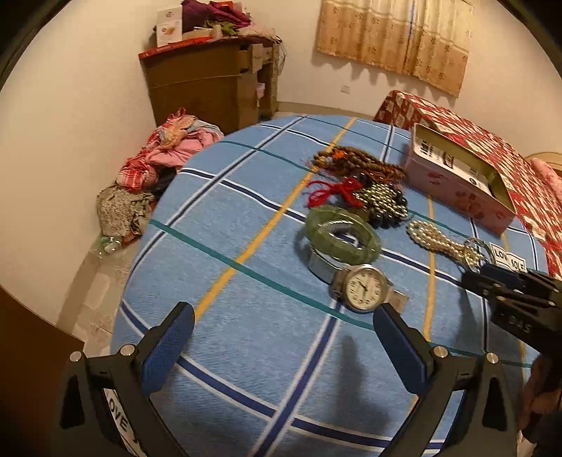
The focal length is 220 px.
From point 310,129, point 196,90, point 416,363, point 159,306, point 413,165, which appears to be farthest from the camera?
point 196,90

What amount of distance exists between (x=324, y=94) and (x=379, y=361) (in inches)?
89.97

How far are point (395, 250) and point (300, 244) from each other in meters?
0.091

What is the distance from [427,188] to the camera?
0.793ft

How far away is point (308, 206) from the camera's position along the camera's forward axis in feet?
0.685

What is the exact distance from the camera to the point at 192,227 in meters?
0.176

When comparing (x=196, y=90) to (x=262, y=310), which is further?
(x=196, y=90)

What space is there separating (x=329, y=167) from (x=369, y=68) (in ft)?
6.858

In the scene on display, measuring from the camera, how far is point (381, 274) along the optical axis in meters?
0.147

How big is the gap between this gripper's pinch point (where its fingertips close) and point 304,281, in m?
0.031

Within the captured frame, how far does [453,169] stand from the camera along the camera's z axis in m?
0.289

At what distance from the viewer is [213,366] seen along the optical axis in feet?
0.357

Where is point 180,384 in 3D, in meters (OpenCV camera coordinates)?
(-0.061, 0.085, 0.098)

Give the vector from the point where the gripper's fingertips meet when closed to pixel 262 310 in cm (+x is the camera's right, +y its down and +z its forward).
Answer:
(-1.4, 1.0, 0.6)

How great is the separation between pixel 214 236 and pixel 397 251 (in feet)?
0.541

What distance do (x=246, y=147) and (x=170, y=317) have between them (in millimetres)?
238

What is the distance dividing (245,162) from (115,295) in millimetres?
926

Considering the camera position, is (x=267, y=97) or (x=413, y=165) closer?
(x=413, y=165)

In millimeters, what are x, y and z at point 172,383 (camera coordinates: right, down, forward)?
(-67, 85, 97)

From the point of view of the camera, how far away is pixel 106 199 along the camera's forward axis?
736mm

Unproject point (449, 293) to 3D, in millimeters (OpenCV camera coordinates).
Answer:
(154, 47, 153)

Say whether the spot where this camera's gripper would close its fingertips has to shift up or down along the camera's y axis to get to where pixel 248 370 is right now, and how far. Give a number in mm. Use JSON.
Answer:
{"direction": "down", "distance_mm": 40}

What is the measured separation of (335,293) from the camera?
152mm

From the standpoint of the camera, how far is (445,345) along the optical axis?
0.120 meters

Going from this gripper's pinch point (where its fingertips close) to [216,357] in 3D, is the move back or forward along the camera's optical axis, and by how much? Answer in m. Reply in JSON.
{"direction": "back", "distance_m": 0.018}

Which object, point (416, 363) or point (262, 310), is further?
point (262, 310)

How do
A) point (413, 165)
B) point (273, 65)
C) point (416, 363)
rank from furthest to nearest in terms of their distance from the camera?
1. point (273, 65)
2. point (413, 165)
3. point (416, 363)
